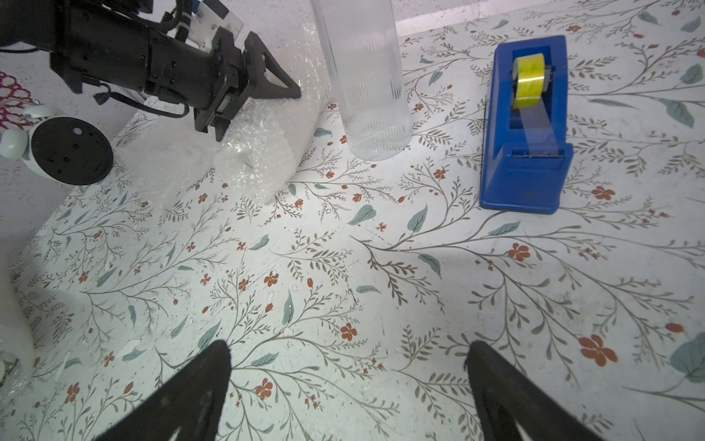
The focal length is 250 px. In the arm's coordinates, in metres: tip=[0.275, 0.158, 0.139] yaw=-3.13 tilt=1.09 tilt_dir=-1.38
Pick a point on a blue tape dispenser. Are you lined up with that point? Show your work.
Blue tape dispenser: at (527, 157)
Going straight down, the gripper lands at: (402, 378)
Error right in the image ≈ 0.118 m
Error up in the image ≈ 0.129 m
Image right, in the arm's axes = (cos(yaw), sin(yaw)) = (cos(-3.13), sin(-3.13)) = (-1.000, -0.012)
Image up, in the arm's axes = (-sin(yaw), cos(yaw)) = (0.012, -1.000)
Move = error right * image right + error up * image up = 0.118 * (-1.000, -0.012) + 0.129 * (0.012, -1.000) = (-0.116, -0.130) m
Target = tip + move = (0.275, 0.158) + (-0.116, -0.130) = (0.159, 0.028) m
Distance to move = sqrt((-0.116)^2 + (-0.130)^2) = 0.174 m
Lined up (within 0.02 m)? 0.174 >= 0.02, so no
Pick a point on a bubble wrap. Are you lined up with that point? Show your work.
Bubble wrap: at (270, 132)
Going straight down, the gripper lands at: (402, 378)
Error right in the image ≈ -0.114 m
Error up in the image ≈ 0.221 m
Image right, in the arm's axes = (cos(yaw), sin(yaw)) = (cos(-3.13), sin(-3.13)) = (-1.000, -0.012)
Image up, in the arm's axes = (-sin(yaw), cos(yaw)) = (0.012, -1.000)
Move = error right * image right + error up * image up = -0.114 * (-1.000, -0.012) + 0.221 * (0.012, -1.000) = (0.117, -0.220) m
Target = tip + move = (0.275, 0.158) + (0.117, -0.220) = (0.392, -0.062) m
Distance to move = sqrt(0.117^2 + (-0.220)^2) = 0.249 m
Lined up (within 0.02 m)? 0.249 >= 0.02, so no
